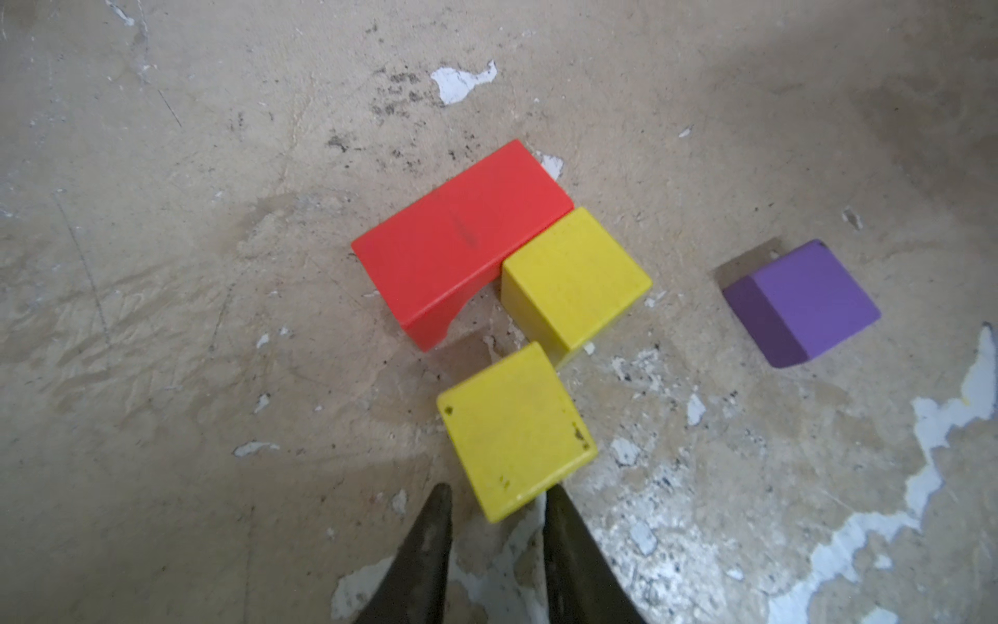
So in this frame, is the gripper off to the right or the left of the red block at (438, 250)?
Right
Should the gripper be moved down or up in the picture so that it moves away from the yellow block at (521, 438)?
Down
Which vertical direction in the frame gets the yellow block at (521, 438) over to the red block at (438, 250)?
Up
